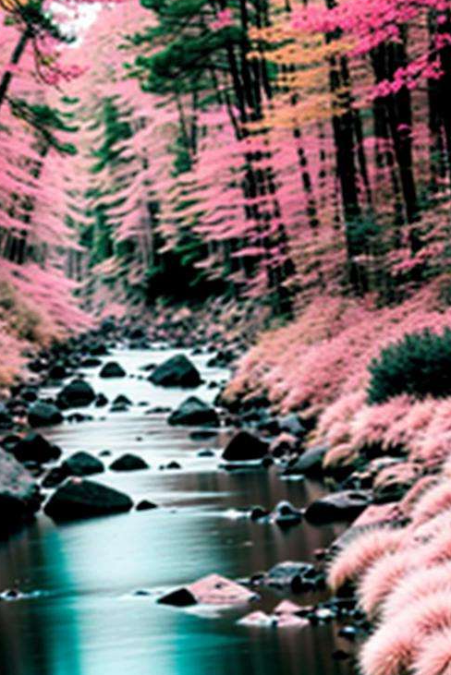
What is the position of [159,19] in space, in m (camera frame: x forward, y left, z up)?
(29.18, 1.61, 7.77)

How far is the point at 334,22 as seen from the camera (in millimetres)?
13573

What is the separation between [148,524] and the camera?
46.1 feet

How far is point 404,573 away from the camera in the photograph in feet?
29.5

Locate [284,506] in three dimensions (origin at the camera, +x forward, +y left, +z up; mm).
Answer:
(13530, -647, -1874)

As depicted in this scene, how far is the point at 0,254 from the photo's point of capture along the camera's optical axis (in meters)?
44.0

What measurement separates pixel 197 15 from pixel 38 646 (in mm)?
21620

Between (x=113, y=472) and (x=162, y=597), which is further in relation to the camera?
(x=113, y=472)

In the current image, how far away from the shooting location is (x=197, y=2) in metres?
27.6

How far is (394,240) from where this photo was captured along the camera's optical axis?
21.7 meters

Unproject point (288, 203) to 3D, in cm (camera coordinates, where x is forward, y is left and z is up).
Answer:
(2790, -146, 310)

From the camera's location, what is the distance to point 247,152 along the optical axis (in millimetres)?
30876

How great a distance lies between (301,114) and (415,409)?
918 cm

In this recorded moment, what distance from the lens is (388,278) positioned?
22230mm

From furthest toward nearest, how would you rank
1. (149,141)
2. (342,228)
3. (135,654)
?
(149,141)
(342,228)
(135,654)

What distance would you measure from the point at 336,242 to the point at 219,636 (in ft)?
49.1

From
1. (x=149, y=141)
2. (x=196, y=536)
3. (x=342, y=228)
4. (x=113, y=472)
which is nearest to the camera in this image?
(x=196, y=536)

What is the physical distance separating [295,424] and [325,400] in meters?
0.85

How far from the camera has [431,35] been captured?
22.0 meters

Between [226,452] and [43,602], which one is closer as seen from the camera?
[43,602]

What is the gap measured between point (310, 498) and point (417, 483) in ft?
9.44

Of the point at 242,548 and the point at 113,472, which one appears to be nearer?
the point at 242,548

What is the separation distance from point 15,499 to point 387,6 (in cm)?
738
